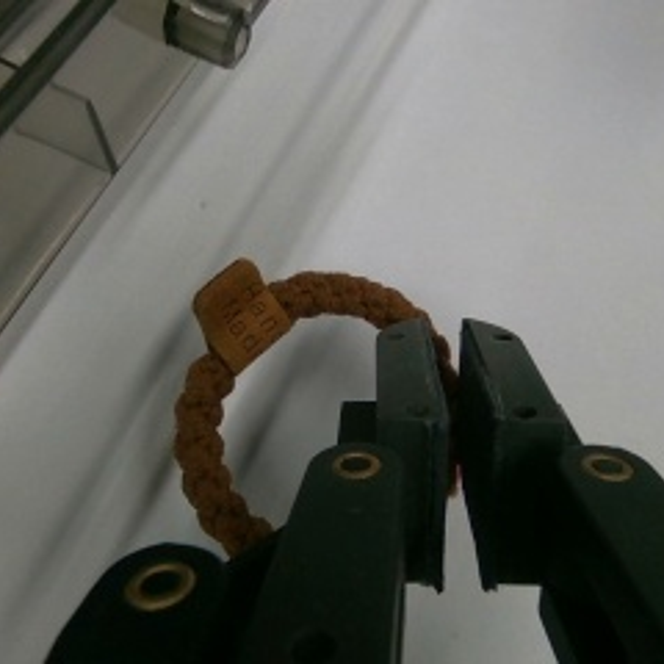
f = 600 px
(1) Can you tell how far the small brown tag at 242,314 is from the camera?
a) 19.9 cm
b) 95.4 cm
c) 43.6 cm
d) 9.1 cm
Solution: d)
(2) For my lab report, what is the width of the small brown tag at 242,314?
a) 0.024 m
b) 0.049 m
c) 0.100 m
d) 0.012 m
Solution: d)
